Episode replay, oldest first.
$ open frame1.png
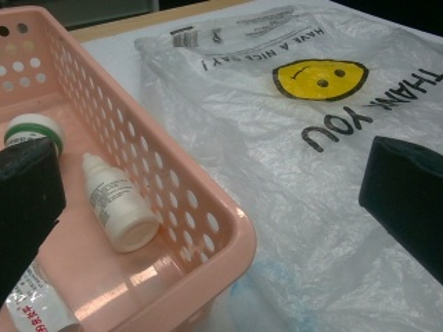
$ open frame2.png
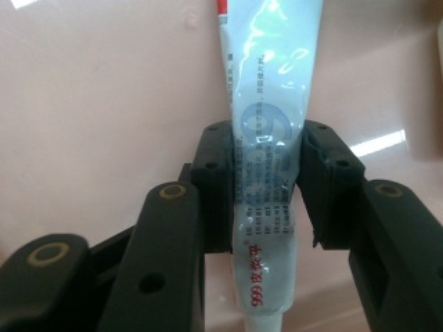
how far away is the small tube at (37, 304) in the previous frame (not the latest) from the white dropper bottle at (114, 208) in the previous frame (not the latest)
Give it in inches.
I'd say 2.4 inches.
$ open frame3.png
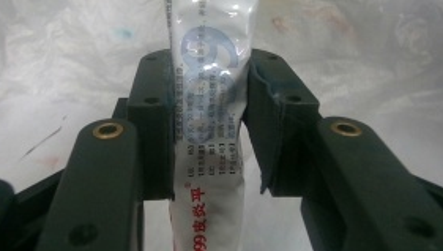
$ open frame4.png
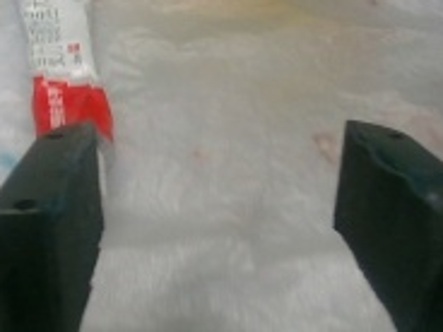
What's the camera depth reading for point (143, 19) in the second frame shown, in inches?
It's 3.7 inches away.
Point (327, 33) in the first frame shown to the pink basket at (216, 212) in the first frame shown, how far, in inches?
About 16.2 inches, straight-line.
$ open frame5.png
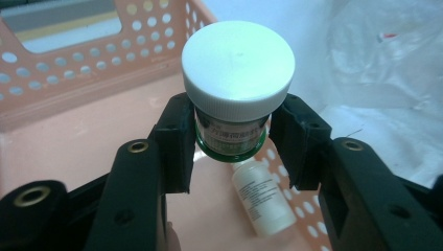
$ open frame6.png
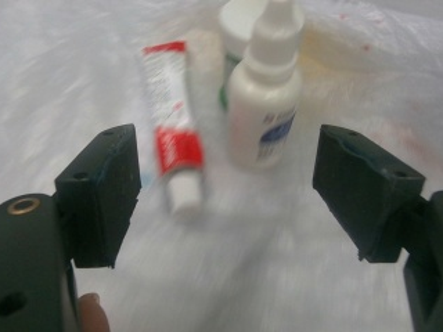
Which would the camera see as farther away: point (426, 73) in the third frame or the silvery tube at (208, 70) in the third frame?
It's point (426, 73) in the third frame.
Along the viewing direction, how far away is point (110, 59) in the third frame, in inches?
7.8 inches.
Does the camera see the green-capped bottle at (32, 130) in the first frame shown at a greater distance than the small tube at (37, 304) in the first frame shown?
Yes.
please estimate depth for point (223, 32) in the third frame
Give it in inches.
Maybe 3.4 inches.
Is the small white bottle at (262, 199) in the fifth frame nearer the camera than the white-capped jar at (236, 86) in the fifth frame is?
No.
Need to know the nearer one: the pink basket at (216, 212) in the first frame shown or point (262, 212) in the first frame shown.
The pink basket at (216, 212) in the first frame shown is in front.
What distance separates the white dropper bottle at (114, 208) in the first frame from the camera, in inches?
The camera is 6.7 inches from the white dropper bottle at (114, 208) in the first frame.
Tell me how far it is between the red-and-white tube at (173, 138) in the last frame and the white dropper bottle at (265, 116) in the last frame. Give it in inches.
I get 1.9 inches.
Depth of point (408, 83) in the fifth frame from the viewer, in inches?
Somewhere near 10.6 inches.
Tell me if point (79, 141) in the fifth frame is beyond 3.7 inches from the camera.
Yes.
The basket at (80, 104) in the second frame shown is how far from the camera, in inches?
Maybe 4.1 inches.
